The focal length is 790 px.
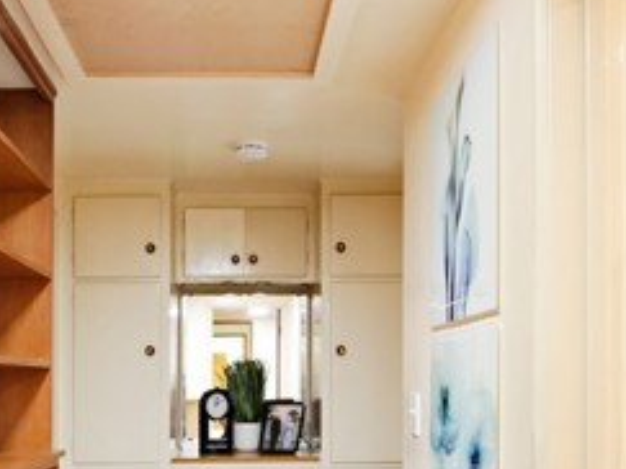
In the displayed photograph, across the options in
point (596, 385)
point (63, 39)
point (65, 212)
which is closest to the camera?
point (596, 385)

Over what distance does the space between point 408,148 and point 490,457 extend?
4.21 ft

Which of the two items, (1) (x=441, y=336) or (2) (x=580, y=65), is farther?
(1) (x=441, y=336)

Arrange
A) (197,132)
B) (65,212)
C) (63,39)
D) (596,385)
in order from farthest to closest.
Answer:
1. (65,212)
2. (197,132)
3. (63,39)
4. (596,385)

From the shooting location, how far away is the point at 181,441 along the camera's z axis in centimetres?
396

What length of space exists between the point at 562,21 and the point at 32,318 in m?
1.79

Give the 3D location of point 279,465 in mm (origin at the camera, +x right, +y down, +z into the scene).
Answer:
(-166, 1132, 3793)

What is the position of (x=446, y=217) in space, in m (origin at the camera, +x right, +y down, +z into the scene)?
(0.35, -0.03, 2.28)

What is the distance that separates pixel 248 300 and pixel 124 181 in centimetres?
91

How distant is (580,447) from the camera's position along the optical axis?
154cm

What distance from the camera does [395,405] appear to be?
3958 mm

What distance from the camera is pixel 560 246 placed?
159cm

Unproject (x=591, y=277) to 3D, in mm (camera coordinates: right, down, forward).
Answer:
(504, 89, 1585)

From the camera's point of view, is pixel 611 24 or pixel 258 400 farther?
pixel 258 400

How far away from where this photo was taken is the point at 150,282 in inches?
150

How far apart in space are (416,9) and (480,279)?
2.46 feet

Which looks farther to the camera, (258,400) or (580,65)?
(258,400)

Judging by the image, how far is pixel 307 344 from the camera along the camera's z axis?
4189 mm

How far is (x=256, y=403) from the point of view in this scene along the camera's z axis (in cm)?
403

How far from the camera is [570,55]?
5.39ft

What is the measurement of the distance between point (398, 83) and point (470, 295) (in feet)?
3.17

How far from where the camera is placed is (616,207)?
1.61 metres

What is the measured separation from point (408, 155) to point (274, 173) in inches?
45.9
